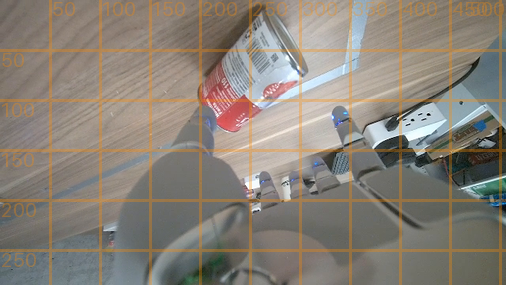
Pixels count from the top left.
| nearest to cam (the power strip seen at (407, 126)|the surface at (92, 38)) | The surface at (92, 38) |
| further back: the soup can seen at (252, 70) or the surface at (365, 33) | The surface at (365, 33) |
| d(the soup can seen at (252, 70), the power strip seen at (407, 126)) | 407 millimeters |
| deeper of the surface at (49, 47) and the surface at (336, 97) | The surface at (336, 97) |
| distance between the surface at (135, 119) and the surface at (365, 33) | 317 millimeters |
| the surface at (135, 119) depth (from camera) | 250 millimeters |
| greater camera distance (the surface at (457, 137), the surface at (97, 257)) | The surface at (457, 137) |
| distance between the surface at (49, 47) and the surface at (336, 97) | 357 millimeters |
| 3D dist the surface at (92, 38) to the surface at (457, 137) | 1825 millimeters |
